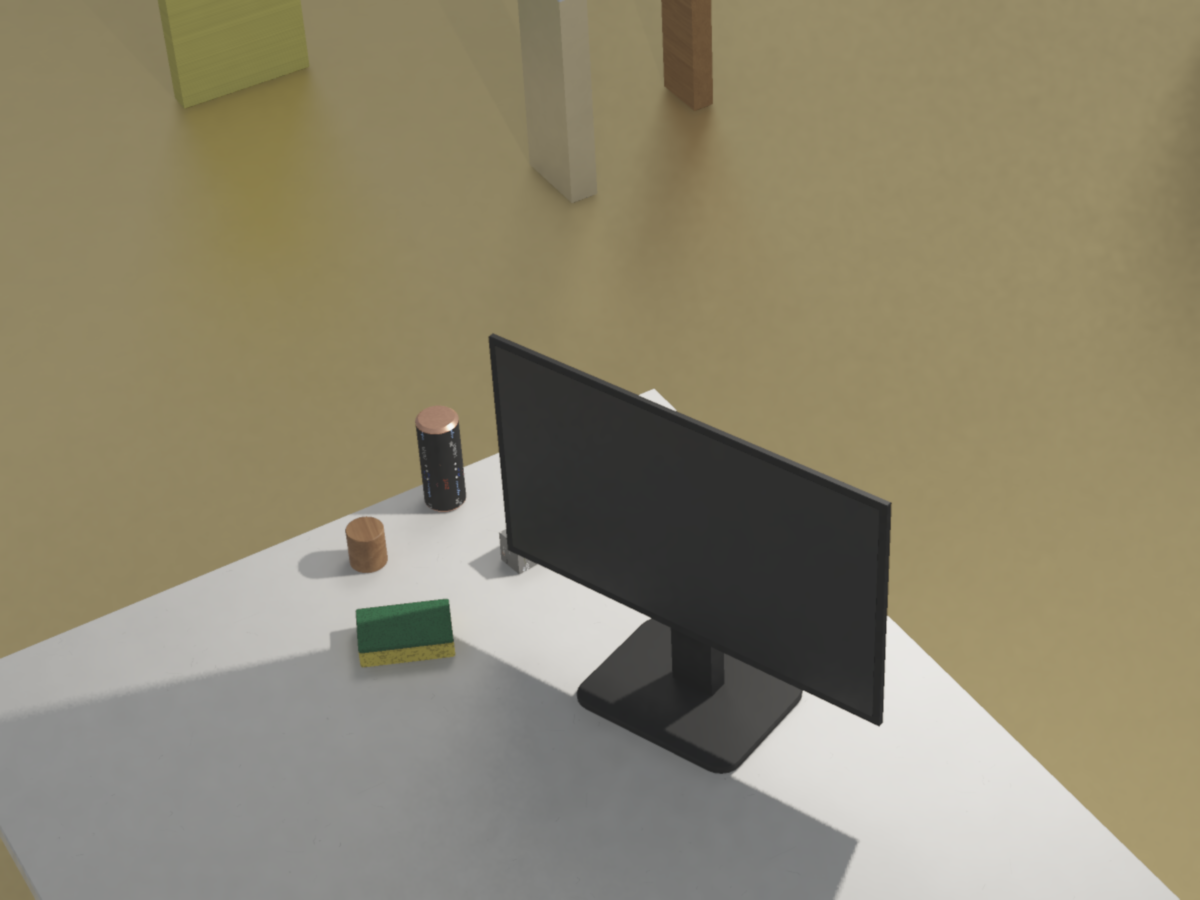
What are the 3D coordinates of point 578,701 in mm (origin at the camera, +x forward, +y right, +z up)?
(2880, -24, -286)

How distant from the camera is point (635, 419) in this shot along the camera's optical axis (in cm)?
266.2

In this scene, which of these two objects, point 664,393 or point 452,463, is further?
point 664,393

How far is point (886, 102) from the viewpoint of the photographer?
210.91 inches

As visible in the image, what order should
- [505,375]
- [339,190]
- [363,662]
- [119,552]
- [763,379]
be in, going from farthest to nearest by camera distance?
[339,190] > [763,379] > [119,552] > [363,662] > [505,375]

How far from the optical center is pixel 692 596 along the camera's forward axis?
2.770 metres

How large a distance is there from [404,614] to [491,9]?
9.882 feet

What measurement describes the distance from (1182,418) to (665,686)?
1.918 meters

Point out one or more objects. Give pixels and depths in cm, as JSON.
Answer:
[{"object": "sponge", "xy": [404, 632], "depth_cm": 294.2}, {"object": "can", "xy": [441, 458], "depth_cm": 308.8}]

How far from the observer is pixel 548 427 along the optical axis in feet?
9.063

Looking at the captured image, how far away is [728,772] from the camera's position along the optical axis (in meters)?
2.787

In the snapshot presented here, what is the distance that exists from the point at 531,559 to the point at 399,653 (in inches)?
7.44

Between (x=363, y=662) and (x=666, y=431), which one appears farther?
(x=363, y=662)

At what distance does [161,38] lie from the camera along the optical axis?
224.36 inches

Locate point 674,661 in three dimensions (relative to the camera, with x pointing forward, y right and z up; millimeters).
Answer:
(2875, 85, -240)

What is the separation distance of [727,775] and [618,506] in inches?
12.65

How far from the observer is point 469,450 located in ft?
14.862

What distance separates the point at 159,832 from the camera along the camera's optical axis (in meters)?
2.760
